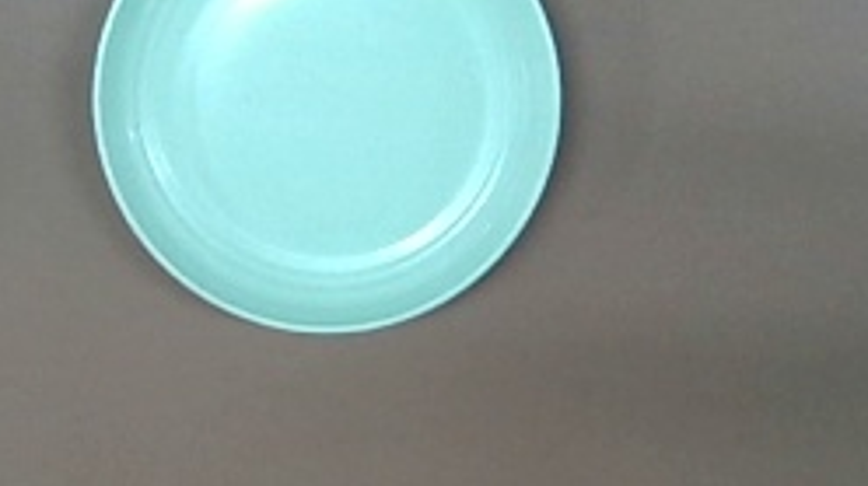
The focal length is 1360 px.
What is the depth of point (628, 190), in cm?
60.5
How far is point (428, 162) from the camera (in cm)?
60.1
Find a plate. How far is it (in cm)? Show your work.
Position in the image: (327, 57)
Endpoints: (96, 99), (558, 99)
Size in the image = 558 - 96 = 462 px
Physical size: about 19.7 cm
Distance from the camera = focal length * physical size / size in the image = 1360 * 19.7 / 462 = 58.0 cm
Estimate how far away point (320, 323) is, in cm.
60.3
